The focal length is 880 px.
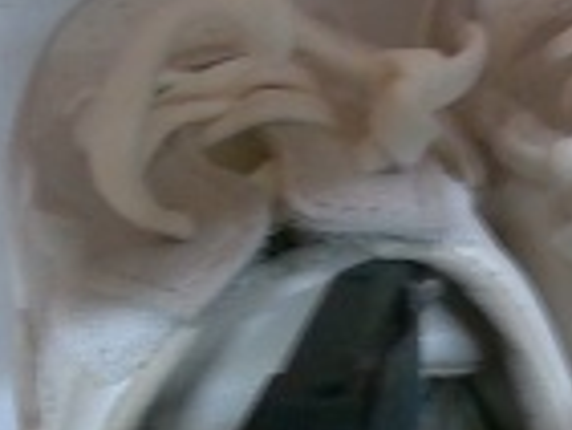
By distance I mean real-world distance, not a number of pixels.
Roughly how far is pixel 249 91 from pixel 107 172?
2.7cm

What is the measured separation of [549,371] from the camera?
0.320 feet

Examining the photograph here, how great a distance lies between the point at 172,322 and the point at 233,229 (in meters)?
0.015

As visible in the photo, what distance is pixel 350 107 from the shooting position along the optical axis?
0.141 meters

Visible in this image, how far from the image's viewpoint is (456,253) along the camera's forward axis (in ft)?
0.360

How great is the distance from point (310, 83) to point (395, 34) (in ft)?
0.217

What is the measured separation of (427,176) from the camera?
12.4 cm

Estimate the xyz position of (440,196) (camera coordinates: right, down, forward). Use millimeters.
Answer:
(21, -3, 117)

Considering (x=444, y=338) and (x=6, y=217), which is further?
(x=6, y=217)

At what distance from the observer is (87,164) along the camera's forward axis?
5.33 inches

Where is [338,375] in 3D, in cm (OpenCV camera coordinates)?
(0.5, 1.4, 7.8)

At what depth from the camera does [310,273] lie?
0.111 meters

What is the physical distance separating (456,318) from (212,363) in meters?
0.030

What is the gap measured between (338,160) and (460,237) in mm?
23

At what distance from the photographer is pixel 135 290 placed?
11.0 cm

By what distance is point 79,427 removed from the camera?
0.339ft

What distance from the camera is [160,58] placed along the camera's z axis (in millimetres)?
145

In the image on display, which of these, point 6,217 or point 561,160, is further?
point 6,217

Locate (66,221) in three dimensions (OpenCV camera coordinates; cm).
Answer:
(-2.8, 0.1, 12.9)
